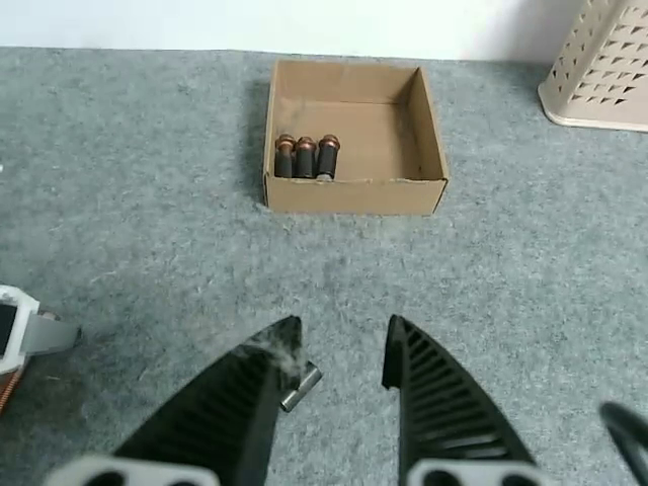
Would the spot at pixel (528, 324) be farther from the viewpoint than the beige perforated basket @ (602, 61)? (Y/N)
N
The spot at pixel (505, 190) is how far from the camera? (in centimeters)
~44.6 cm
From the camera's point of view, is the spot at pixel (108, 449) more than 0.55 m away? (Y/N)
N
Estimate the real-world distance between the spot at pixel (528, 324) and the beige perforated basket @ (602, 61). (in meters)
~0.298 m
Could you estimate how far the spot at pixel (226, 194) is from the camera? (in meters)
~0.405 m
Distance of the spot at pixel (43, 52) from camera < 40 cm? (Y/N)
N
